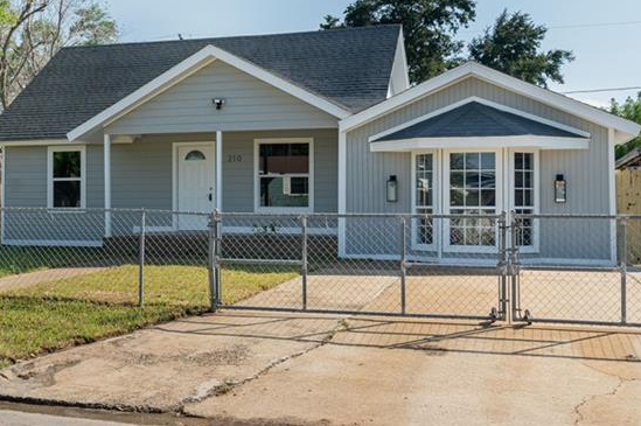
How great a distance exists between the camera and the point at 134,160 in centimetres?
1984

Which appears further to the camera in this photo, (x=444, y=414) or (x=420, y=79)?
(x=420, y=79)

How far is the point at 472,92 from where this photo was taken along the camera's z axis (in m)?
16.4

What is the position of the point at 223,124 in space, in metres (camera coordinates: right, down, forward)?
(-2.15, -1.97, 17.67)

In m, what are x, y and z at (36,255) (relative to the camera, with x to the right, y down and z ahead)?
(-6.53, 0.98, 18.10)

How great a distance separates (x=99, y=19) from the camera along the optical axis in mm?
36981

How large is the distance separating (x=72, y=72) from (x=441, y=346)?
16.7 meters

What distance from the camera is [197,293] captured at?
1186 centimetres

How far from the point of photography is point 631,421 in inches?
254

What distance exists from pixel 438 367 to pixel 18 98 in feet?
56.9

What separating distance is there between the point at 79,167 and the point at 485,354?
14.4m

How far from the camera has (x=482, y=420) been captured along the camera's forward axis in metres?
6.39

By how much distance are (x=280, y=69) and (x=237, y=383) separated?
1384 cm

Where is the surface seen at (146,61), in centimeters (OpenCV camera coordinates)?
(-487, -426, 2204)

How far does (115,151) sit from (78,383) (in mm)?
13428

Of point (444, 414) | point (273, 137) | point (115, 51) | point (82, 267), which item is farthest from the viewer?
point (115, 51)

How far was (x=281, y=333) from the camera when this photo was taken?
9.46 metres

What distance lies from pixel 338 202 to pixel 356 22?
2285cm

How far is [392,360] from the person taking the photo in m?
8.23

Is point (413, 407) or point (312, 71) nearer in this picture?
point (413, 407)

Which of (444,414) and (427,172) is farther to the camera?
(427,172)

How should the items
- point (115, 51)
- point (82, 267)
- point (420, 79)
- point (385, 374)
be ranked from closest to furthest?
point (385, 374) → point (82, 267) → point (115, 51) → point (420, 79)

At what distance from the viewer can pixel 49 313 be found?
9.92m
